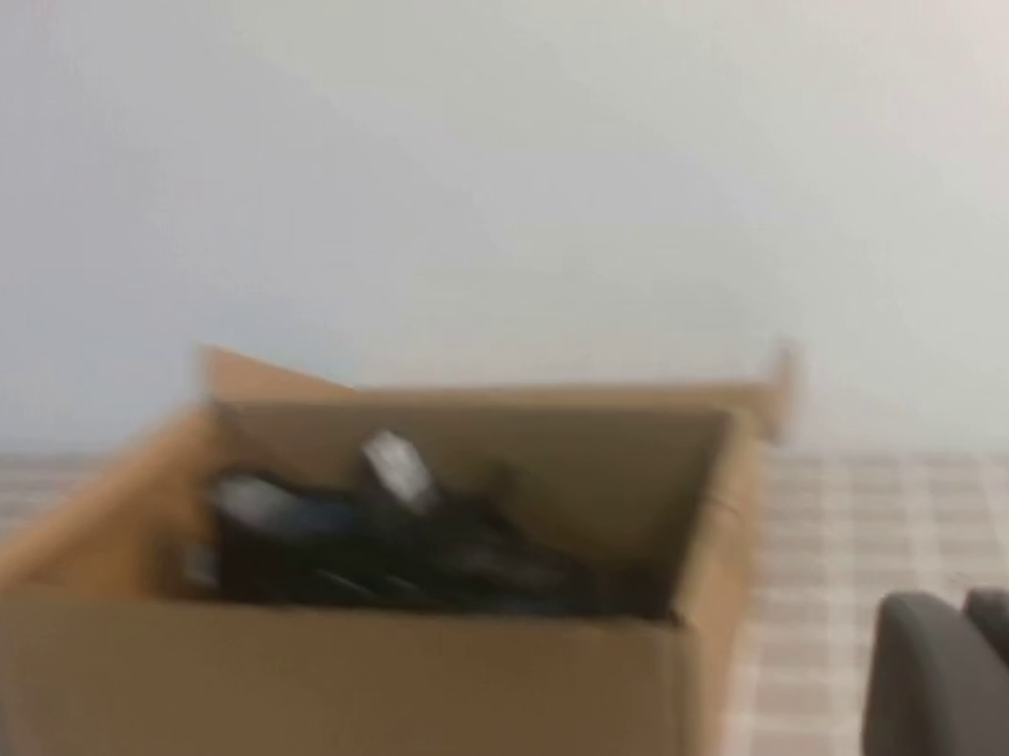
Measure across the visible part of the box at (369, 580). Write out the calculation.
Physical size ~ 33.9 cm
Opposite edges: (4, 544), (740, 617)
Size in pixels = sqrt((740 - 4)**2 + (617 - 544)**2) = 740 px
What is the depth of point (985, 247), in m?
0.684
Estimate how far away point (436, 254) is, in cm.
75.9
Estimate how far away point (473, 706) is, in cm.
44.0
